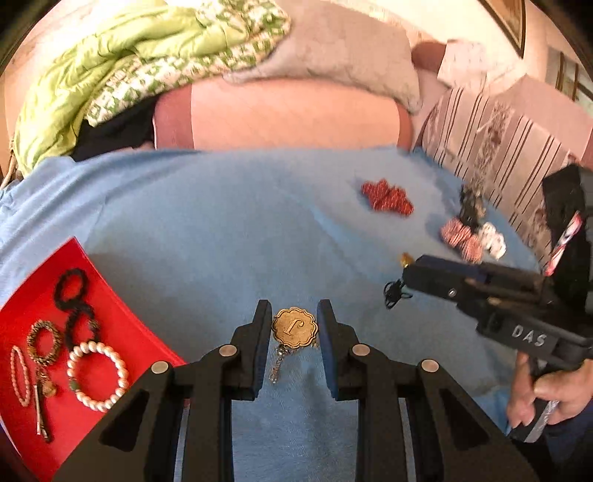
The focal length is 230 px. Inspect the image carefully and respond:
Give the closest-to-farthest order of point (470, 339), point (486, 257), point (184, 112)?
point (470, 339) < point (486, 257) < point (184, 112)

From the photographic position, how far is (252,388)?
66 millimetres

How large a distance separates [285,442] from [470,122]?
85.6 cm

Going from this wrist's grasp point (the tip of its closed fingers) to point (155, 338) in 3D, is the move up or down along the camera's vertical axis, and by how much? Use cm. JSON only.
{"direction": "down", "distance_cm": 3.6}

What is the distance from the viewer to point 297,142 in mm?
549

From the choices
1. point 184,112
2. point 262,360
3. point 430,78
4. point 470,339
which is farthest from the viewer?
point 430,78

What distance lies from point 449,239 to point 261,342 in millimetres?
374

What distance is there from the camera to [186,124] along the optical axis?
43.1cm

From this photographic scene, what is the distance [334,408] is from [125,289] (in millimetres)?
240

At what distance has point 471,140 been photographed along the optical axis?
0.496 m

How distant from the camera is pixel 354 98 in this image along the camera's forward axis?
547mm

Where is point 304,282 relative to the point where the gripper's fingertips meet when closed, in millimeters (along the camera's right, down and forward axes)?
(11, 4, 118)

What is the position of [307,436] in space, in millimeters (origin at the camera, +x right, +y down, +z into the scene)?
(10, 149, 133)

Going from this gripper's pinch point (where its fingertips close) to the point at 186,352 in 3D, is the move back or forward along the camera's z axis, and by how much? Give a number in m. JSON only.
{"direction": "forward", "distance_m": 0.040}

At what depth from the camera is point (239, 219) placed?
0.305 meters

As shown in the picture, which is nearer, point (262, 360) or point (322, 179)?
point (262, 360)

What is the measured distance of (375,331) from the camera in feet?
0.705

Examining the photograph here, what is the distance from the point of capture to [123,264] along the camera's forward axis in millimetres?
216

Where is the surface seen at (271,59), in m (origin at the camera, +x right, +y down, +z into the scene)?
(-0.059, -0.459, 0.415)

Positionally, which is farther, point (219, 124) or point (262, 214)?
point (219, 124)

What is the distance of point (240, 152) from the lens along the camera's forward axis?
475 millimetres

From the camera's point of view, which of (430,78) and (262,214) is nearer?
(262,214)

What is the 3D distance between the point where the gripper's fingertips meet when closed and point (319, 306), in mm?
21

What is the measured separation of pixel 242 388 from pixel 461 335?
0.279 metres

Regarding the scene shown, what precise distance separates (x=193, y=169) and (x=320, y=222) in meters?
0.267

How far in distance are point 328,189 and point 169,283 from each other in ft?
0.995

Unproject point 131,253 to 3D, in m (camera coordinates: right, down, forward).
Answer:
(-0.205, 0.007, 0.231)
